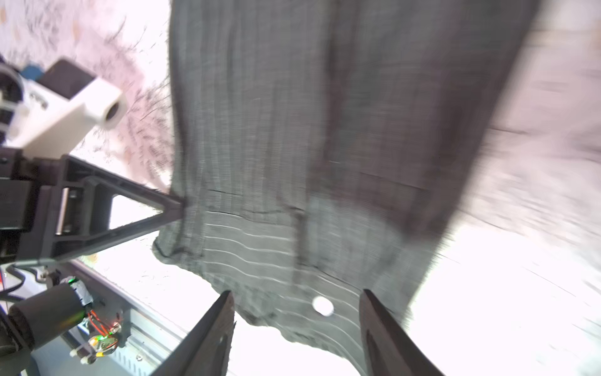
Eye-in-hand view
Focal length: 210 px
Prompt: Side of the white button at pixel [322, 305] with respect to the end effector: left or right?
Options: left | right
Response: right

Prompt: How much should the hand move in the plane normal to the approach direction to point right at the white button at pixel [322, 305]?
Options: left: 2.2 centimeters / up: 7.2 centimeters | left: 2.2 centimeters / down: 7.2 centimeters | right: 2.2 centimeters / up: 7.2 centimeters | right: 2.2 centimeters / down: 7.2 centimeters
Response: right: 2.2 centimeters / down: 7.2 centimeters

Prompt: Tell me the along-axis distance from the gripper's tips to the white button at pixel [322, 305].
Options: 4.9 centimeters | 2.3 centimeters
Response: 4.9 centimeters

